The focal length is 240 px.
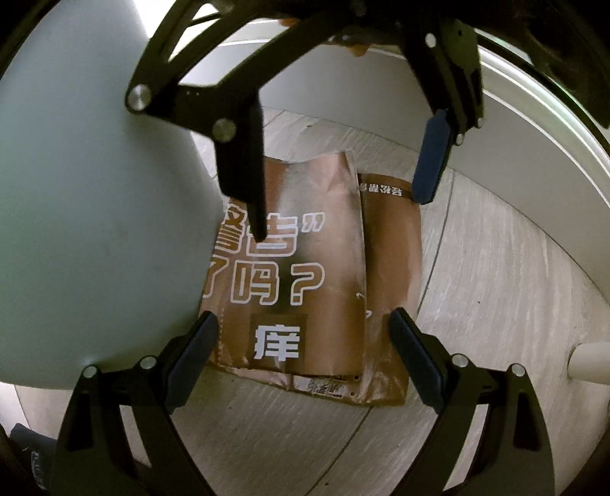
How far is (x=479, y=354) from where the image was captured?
0.127 m

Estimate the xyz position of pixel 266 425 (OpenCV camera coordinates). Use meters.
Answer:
(-0.024, 0.113, 0.121)

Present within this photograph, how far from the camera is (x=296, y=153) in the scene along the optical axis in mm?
200

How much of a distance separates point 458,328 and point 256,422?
6.16 inches

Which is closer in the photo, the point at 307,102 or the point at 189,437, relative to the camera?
the point at 189,437

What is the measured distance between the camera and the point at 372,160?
0.629 ft

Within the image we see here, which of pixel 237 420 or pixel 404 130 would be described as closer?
pixel 237 420

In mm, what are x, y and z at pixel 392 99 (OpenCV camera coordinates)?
(79, -135, 162)

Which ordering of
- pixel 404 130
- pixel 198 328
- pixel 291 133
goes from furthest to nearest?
pixel 291 133 → pixel 404 130 → pixel 198 328

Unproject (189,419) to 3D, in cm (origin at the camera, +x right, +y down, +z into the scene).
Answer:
(-8.4, 12.3, 12.4)

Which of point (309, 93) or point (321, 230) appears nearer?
point (321, 230)

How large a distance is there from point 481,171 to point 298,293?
0.671 ft

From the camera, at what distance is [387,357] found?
11.5 cm

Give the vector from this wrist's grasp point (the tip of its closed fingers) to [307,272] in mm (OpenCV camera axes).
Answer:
(1, -25, 2)

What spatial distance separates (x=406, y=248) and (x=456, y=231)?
0.072 meters

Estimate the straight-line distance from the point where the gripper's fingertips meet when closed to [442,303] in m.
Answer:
0.101

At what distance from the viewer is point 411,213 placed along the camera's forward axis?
144 mm

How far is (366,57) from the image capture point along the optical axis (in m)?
0.137

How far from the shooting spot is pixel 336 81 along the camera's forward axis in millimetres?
172

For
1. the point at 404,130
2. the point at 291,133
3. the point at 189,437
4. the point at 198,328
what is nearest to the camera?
the point at 198,328

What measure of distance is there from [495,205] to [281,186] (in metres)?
0.206

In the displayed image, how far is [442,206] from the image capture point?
6.82 inches

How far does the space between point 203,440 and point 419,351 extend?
15.9 centimetres

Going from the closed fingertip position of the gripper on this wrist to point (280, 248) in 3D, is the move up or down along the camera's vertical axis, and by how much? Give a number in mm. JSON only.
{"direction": "up", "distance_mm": 39}

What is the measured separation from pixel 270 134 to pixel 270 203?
106 millimetres

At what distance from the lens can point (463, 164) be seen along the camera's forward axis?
0.174 m

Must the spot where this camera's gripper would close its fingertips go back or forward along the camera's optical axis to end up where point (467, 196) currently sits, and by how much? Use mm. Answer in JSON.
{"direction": "forward", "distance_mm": 46}
